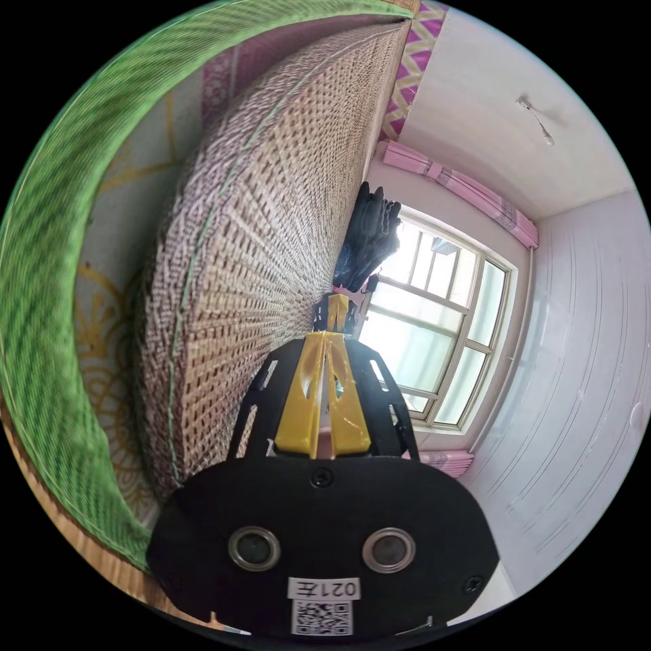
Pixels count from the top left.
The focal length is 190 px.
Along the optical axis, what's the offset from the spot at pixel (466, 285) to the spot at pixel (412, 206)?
-40 centimeters
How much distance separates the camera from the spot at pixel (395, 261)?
211 centimeters
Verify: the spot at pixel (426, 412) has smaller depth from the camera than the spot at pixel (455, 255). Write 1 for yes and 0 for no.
0
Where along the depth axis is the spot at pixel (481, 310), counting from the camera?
225 centimeters
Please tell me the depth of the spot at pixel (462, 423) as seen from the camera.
251 centimeters
